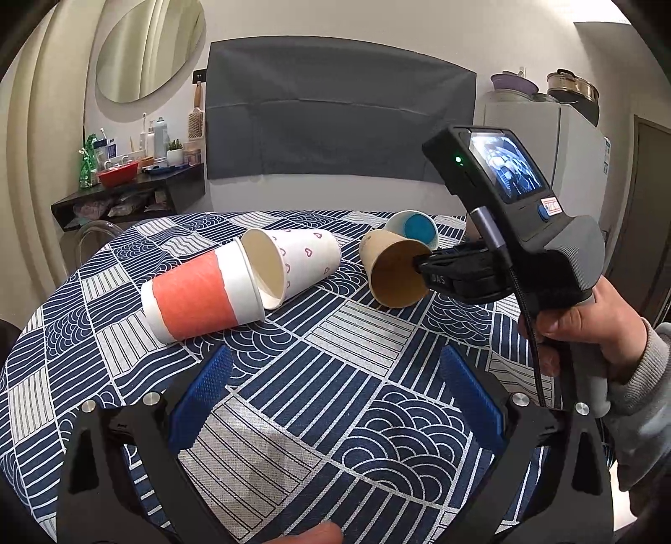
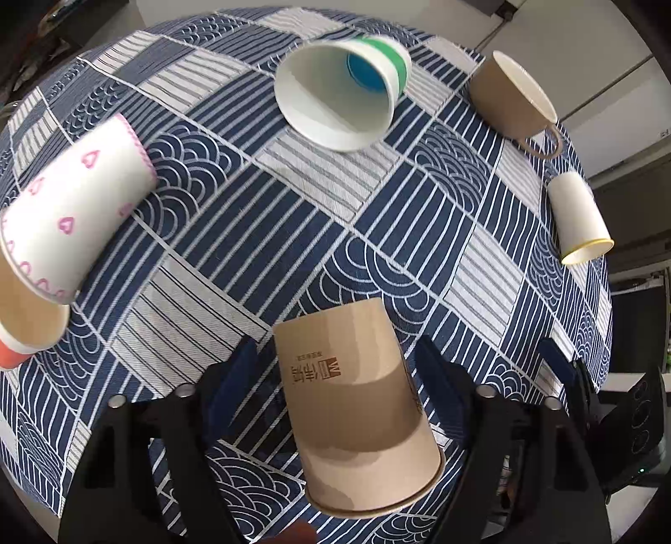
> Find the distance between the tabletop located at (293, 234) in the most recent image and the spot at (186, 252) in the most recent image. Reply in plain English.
Taking depth into account, the tabletop located at (293, 234) in the most recent image and the spot at (186, 252) in the most recent image are 0.063 m apart.
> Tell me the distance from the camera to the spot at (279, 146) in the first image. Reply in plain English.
Seen from the camera, the spot at (279, 146) in the first image lies at a depth of 0.904 m.
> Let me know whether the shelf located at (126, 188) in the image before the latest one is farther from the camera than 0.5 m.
Yes.
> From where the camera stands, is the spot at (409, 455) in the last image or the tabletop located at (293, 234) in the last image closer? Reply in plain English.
Between the spot at (409, 455) in the last image and the tabletop located at (293, 234) in the last image, the lens is nearest to the spot at (409, 455) in the last image.
